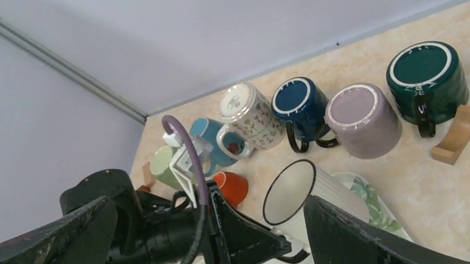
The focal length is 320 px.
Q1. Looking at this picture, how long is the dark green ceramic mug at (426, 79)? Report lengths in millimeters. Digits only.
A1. 114

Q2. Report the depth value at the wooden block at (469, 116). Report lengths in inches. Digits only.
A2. 16.0

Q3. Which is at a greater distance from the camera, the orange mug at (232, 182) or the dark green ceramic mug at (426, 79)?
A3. orange mug

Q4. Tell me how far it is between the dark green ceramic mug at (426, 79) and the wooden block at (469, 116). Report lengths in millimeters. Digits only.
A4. 78

